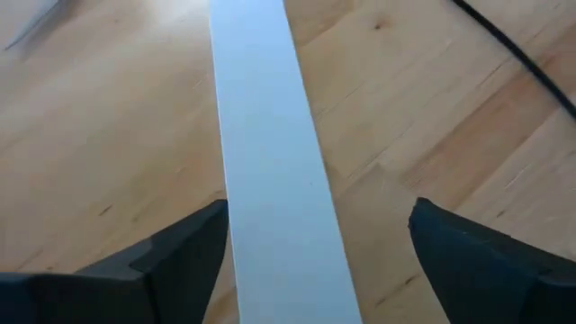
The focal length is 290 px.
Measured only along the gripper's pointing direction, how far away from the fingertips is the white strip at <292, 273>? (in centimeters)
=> 1.5
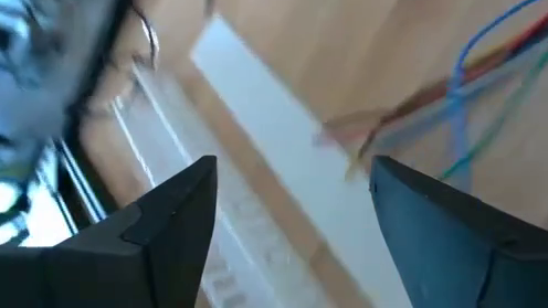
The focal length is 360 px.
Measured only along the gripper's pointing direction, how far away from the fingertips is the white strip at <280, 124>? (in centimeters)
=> 17.3
